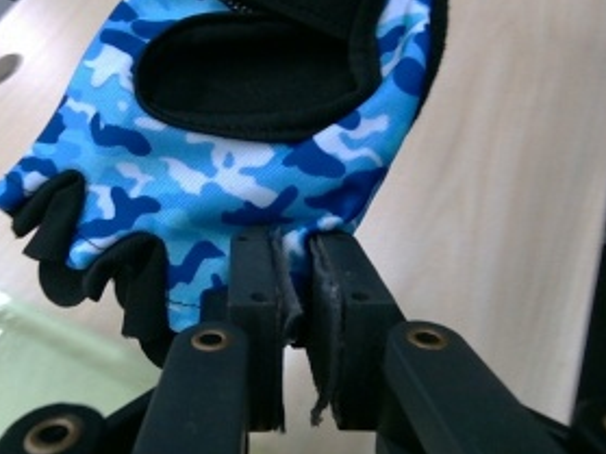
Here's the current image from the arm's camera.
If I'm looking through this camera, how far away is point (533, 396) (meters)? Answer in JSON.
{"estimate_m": 0.195}
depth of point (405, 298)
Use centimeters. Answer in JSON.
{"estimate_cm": 22.6}
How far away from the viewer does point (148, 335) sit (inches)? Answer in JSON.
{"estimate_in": 3.7}
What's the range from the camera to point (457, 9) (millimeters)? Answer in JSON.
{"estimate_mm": 318}
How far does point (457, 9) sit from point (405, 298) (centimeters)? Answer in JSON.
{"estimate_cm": 20.4}
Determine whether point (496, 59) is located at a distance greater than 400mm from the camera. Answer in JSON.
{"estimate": false}
